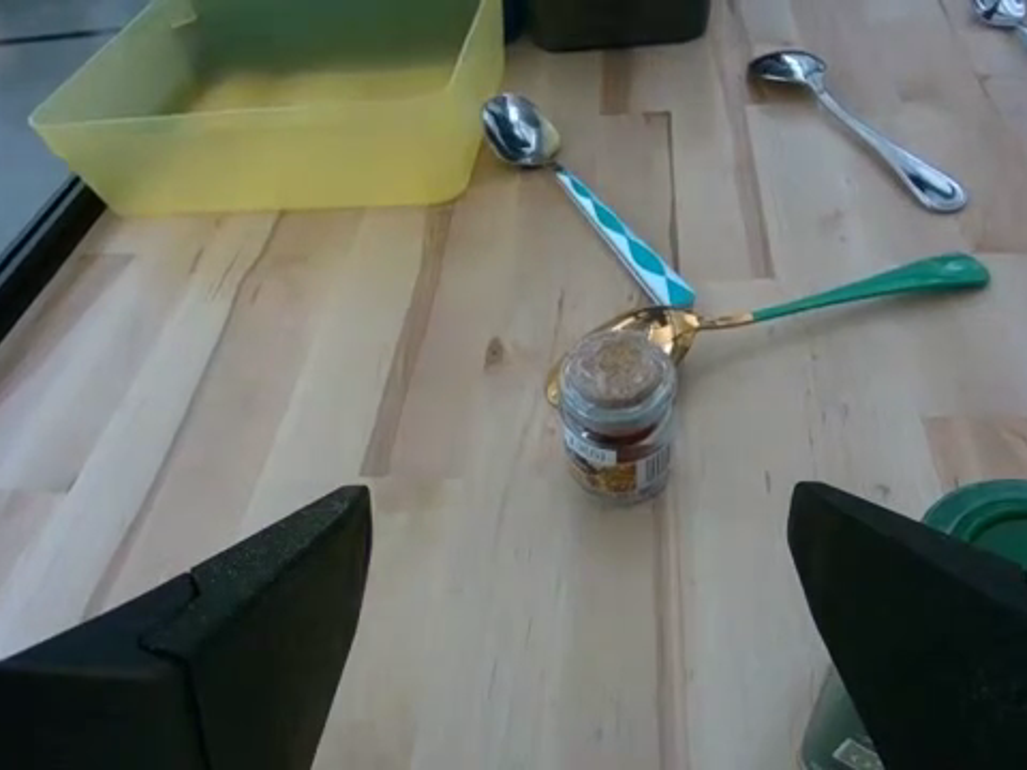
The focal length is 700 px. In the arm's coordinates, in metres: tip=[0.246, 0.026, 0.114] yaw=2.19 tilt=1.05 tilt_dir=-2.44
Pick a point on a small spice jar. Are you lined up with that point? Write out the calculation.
Small spice jar: pixel (619, 418)
Where the gripper would land if it went straight down: (618, 729)
Offset right in the image ≈ 0.010 m
Offset up in the image ≈ 0.079 m
Image right, in the arm's axes = (cos(yaw), sin(yaw)) = (cos(2.19), sin(2.19)) = (-0.580, 0.814)
Image up, in the arm's axes = (-sin(yaw), cos(yaw)) = (-0.814, -0.580)
Move = offset right × image right + offset up × image up = 0.010 × (-0.580, 0.814) + 0.079 × (-0.814, -0.580) = (-0.070, -0.038) m
Goal = tip + move = (0.246, 0.026) + (-0.070, -0.038) = (0.176, -0.012) m
Distance to move = √((-0.070)² + (-0.038)²) = 0.080 m
Lined up (within 0.02 m)? 0.080 ≥ 0.02, so no
